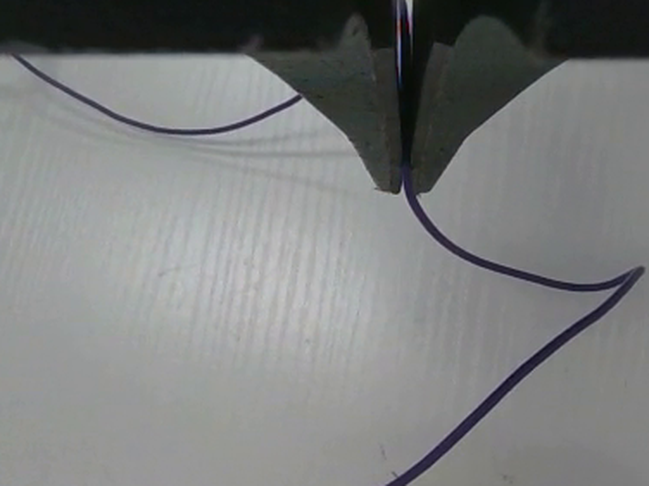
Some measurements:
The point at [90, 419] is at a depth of 22.9 cm.
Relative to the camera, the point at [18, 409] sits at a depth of 23.4 cm.
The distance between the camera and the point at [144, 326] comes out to 23.1 cm.
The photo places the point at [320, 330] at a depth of 22.1 cm.
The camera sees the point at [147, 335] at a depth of 23.0 cm.
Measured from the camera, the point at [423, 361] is 21.3 cm away.
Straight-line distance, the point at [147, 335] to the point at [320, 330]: 5.8 cm.
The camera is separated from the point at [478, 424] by 20.7 cm.
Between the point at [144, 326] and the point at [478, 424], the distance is 11.4 cm.
